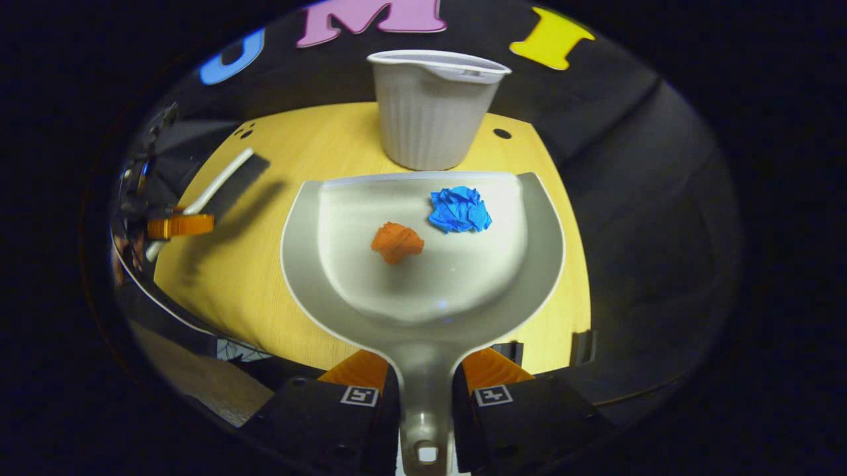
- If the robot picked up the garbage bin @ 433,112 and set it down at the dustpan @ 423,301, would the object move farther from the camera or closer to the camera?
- Closer
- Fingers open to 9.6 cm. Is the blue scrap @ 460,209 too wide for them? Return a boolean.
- False
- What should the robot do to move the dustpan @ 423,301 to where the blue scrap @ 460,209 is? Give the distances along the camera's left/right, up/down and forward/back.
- Right 3.2 cm, up 8.4 cm, forward 1.7 cm
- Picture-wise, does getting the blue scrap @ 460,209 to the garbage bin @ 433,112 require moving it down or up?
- Up
